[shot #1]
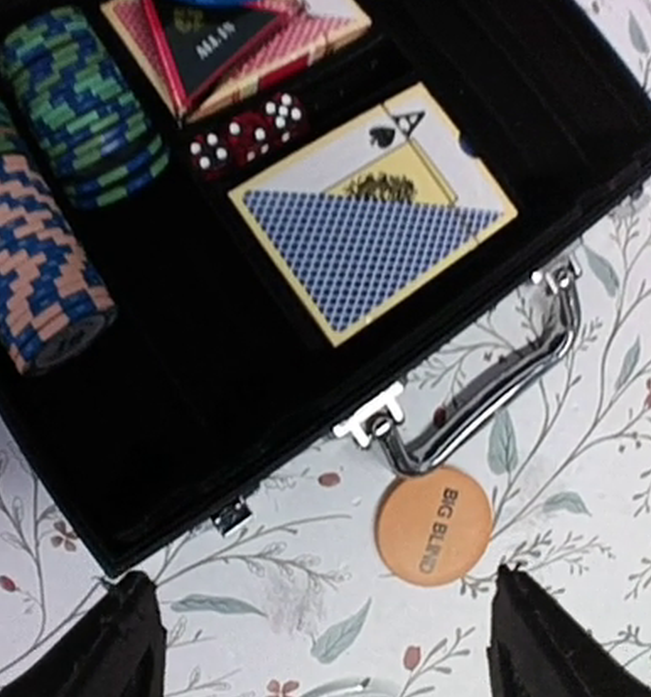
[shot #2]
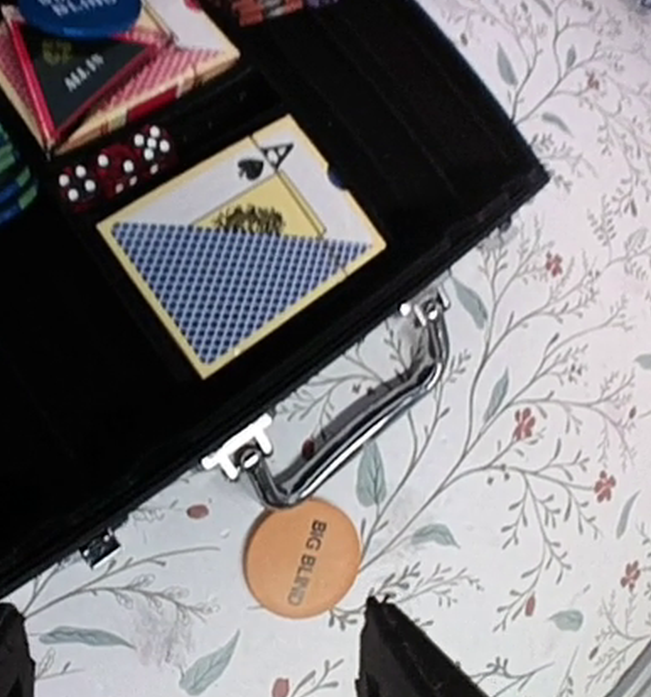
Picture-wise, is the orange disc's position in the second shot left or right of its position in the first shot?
left
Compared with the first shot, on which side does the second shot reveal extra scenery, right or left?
right
